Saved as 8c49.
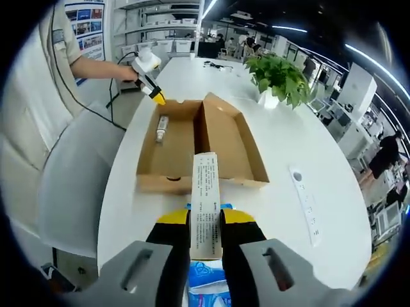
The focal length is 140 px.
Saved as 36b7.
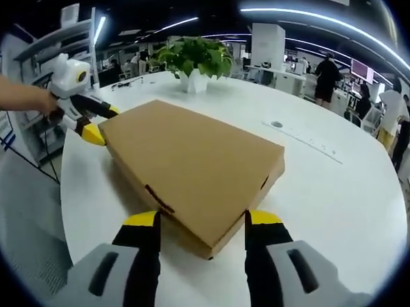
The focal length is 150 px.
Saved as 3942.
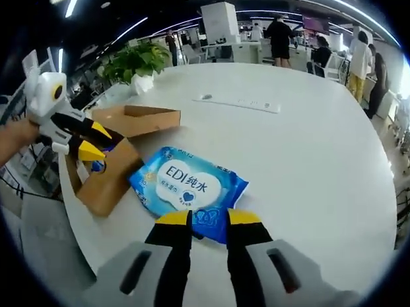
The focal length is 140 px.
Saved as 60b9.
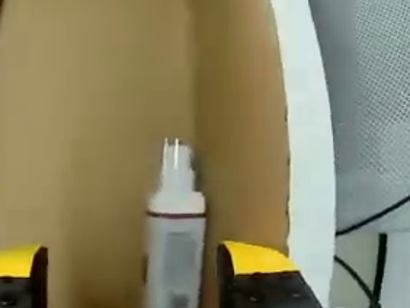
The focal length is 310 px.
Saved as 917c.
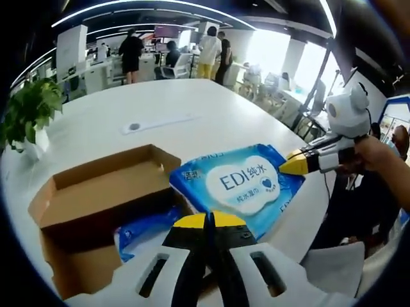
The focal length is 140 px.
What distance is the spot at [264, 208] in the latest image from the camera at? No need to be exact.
14 centimetres
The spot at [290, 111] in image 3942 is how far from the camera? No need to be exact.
33 centimetres
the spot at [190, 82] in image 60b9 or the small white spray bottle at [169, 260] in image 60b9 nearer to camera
The small white spray bottle at [169, 260] in image 60b9
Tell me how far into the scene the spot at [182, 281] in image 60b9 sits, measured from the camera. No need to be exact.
14 centimetres
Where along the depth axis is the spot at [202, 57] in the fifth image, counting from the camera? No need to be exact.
229 centimetres
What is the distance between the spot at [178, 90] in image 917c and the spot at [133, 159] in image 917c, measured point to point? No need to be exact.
59 centimetres
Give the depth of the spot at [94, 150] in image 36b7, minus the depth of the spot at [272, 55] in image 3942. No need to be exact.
-157 centimetres
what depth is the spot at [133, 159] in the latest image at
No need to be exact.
28 centimetres
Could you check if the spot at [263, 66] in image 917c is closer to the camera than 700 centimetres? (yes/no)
Yes
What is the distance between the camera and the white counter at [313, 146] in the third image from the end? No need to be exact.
24 centimetres
